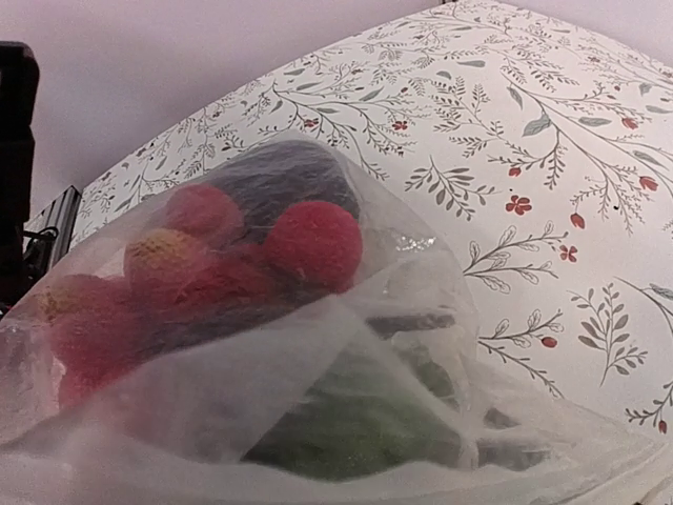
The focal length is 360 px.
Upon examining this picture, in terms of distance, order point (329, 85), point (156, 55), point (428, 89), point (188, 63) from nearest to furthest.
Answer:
point (428, 89), point (329, 85), point (156, 55), point (188, 63)

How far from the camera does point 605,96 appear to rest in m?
0.241

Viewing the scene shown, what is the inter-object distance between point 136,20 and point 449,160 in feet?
1.477

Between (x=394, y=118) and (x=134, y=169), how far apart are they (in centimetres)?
32.9

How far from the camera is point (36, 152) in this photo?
1.315ft

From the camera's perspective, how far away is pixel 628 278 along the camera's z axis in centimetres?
15.1

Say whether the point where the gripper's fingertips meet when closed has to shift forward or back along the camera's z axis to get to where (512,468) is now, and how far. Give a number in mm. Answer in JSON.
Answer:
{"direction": "back", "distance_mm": 25}

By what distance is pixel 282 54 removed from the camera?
0.493 meters

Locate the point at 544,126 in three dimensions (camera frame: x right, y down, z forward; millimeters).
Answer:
(161, -97, 238)

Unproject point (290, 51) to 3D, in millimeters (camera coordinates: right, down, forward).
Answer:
(-74, -310, 496)

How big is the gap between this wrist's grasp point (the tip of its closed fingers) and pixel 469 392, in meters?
0.080

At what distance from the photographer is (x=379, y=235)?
0.210m

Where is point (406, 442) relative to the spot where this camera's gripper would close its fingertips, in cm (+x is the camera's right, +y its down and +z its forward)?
(2.8, 2.9, 4.2)

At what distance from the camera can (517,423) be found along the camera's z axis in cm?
13.2

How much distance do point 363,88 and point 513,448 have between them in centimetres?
34.8

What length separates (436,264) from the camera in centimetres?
19.2

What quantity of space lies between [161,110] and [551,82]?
503 mm

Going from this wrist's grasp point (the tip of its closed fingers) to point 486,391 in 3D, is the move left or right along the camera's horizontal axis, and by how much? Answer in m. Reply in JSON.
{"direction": "right", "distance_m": 0.066}

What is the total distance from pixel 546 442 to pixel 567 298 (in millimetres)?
74

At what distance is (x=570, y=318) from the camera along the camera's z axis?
5.98 inches

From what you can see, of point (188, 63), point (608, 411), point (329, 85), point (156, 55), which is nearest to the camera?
point (608, 411)

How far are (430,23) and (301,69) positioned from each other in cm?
19.8

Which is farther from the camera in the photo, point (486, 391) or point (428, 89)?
point (428, 89)

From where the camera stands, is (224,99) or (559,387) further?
(224,99)

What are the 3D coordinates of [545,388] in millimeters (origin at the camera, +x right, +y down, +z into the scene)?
(94, 63, 137)

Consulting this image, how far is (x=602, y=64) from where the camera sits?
27.3 centimetres

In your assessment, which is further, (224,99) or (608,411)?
(224,99)
